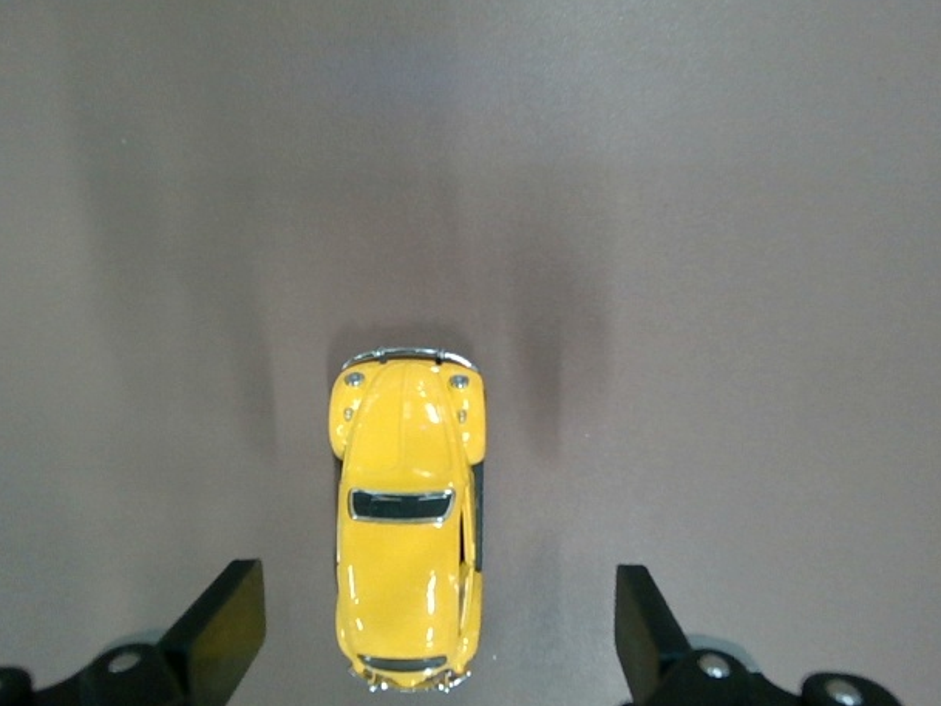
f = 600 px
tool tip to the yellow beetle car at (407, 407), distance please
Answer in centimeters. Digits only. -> 4.8
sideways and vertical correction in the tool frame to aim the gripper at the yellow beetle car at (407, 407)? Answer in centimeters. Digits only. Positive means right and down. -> [-1.1, -4.5]
